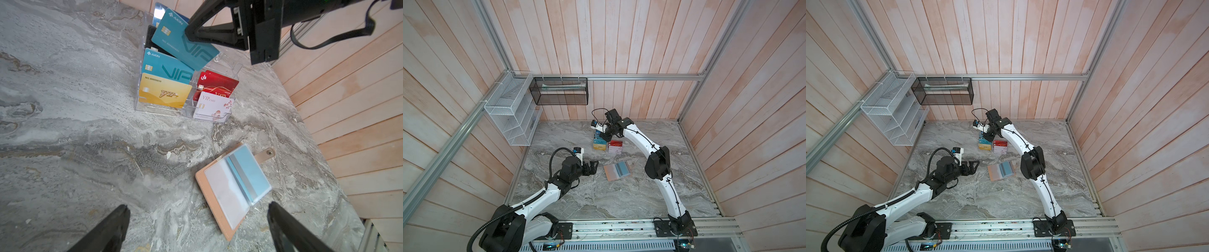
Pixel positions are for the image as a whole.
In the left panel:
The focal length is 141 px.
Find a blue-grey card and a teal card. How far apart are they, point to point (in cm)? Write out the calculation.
Blue-grey card: at (248, 174), depth: about 27.3 cm
Teal card: at (185, 39), depth: about 19.6 cm
Gap in the image plane: about 22.9 cm
Depth gap = 27.3 - 19.6 = 7.7 cm
Distance = sqrt(gap in the image plane^2 + depth gap^2) = sqrt(22.9^2 + 7.7^2) = 24.2 cm
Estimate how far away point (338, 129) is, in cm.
56.9
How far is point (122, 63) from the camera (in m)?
0.272
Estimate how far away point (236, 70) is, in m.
0.486
